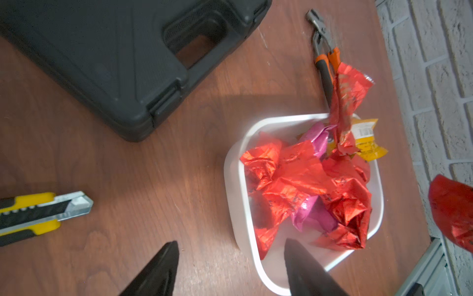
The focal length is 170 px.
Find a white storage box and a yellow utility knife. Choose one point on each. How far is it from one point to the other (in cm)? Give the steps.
White storage box: at (284, 127), depth: about 18.4 cm
Yellow utility knife: at (48, 208), depth: about 13.1 cm
Gap across the image: about 21.5 cm
Depth gap = 18.4 - 13.1 = 5.3 cm
Straight-line distance = sqrt(gap across the image^2 + depth gap^2) = sqrt(21.5^2 + 5.3^2) = 22.1 cm
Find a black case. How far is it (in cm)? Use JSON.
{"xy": [106, 46], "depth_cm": 11.6}
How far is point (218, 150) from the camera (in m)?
0.211
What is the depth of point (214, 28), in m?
0.199
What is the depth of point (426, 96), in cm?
47.8
